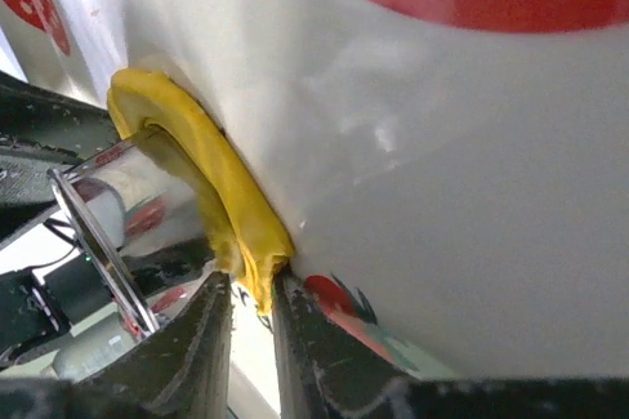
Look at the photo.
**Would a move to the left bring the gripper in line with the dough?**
Yes

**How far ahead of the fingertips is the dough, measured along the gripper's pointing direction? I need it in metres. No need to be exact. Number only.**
0.02

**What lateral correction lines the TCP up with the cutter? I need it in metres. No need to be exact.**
0.04 left

